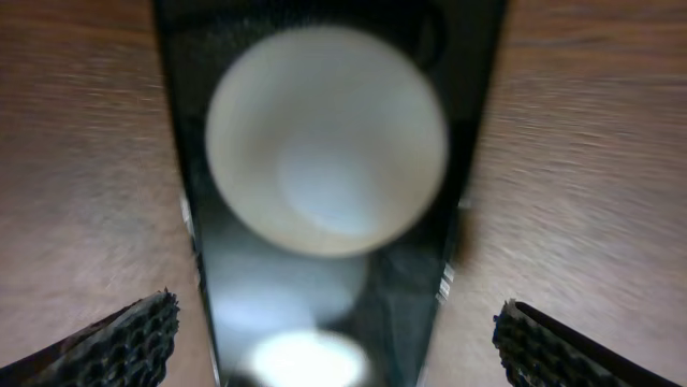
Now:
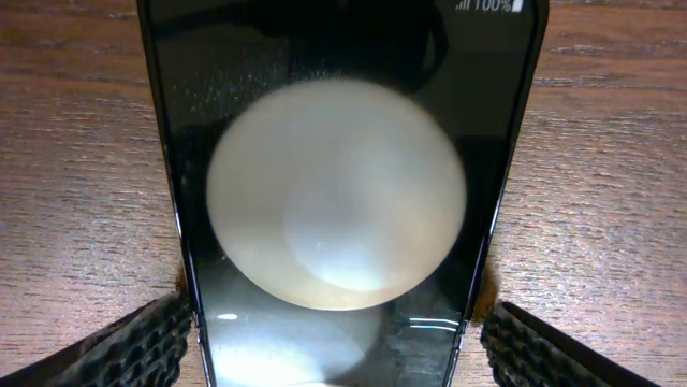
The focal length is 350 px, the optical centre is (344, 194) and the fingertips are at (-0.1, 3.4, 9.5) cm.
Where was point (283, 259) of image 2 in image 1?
[278, 203]
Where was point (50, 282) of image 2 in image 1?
[65, 227]
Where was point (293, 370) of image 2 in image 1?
[286, 314]
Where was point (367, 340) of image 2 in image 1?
[356, 285]
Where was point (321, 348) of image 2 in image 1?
[312, 293]
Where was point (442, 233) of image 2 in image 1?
[427, 187]
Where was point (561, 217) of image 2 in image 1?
[545, 175]
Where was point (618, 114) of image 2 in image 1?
[601, 76]
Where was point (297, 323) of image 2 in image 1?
[290, 268]
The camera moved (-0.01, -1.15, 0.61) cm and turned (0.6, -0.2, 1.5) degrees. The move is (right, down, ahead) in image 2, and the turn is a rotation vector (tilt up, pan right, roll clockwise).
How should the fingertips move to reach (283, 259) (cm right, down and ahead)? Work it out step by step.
In image 1: (278, 203)
Lens distortion: small
Without the rotation = (278, 203) rotated by (-0.6, 0.2, -1.5) degrees = (280, 208)
Disparity in y = 208 - 259 = -51 px
Pixels from centre = 208 - 194 = 14 px
Depth = (focal length * move down - pixels from centre * move ahead) / disparity = (350 * (-1.15) - 14 * 0.61) / (-51) = (-402.5 - 8.54) / (-51) = -411.04 / (-51) = 8.1 cm
Right of the camera = (x - centre x) * depth / focal length = (283 - 344) * 8.1 / 350 = -1.4 cm
Down from the camera = (y - centre y) * depth / focal length = (259 - 194) * 8.1 / 350 = 1.5 cm
From the fingertips = (right, down, depth) - fingertips = (-1.4, 1.5, 8.1) - (-0.1, 3.4, 9.5) = (-1.3, -1.9, -1.4) cm
Between the fingers? no
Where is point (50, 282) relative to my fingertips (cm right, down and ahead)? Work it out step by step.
In image 1: (65, 227)
Lens distortion: small
Without the rotation = (65, 227) rotated by (-0.6, 0.2, -1.5) degrees = (68, 238)
Disparity in y = 238 - 282 = -44 px
Pixels from centre = 238 - 194 = 44 px
Depth = (focal length * move down - pixels from centre * move ahead) / disparity = (350 * (-1.15) - 44 * 0.61) / (-44) = (-402.5 - 26.84) / (-44) = -429.34 / (-44) = 9.8 cm
Right of the camera = (x - centre x) * depth / focal length = (50 - 344) * 9.8 / 350 = -8.2 cm
Down from the camera = (y - centre y) * depth / focal length = (282 - 194) * 9.8 / 350 = 2.5 cm
From the fingertips = (right, down, depth) - fingertips = (-8.2, 2.5, 9.8) - (-0.1, 3.4, 9.5) = (-8.1, -0.9, 0.3) cm
Between the fingers? no
